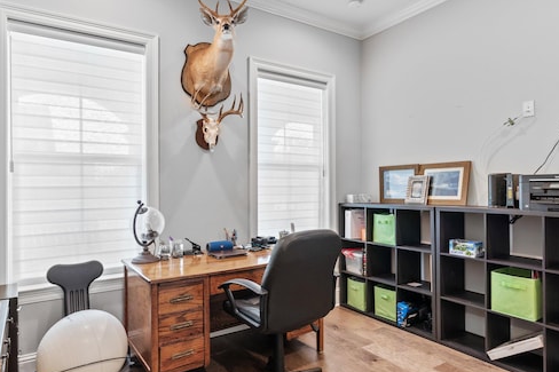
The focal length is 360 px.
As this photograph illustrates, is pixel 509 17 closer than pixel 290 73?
Yes

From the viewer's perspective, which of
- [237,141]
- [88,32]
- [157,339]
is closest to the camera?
[157,339]

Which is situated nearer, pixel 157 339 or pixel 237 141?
pixel 157 339

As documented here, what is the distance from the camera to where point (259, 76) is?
3288 mm

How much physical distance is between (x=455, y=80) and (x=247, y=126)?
182 cm

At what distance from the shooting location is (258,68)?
10.6 ft

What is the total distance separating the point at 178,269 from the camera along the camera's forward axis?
2258mm

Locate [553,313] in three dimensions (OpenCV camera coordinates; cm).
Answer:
(177, 82, 238)

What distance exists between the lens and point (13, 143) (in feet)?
7.41

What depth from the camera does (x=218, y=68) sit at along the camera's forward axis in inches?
106

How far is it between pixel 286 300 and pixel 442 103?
2337 millimetres

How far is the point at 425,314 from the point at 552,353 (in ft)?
3.24

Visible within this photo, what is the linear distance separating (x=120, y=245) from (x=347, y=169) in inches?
91.8

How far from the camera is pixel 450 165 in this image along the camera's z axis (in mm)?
3130

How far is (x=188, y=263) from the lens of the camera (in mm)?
2428

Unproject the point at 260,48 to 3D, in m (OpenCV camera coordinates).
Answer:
(-0.17, -1.23, 3.25)

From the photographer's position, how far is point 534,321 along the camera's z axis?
2.35 meters

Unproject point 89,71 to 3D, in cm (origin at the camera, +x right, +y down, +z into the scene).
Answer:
(-133, -80, 251)

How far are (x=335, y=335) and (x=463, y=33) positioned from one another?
274 cm

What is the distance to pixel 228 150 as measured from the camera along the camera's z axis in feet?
10.0

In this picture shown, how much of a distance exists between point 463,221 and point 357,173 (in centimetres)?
122

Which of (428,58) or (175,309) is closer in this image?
(175,309)

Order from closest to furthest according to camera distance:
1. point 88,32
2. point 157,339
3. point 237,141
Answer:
point 157,339 → point 88,32 → point 237,141
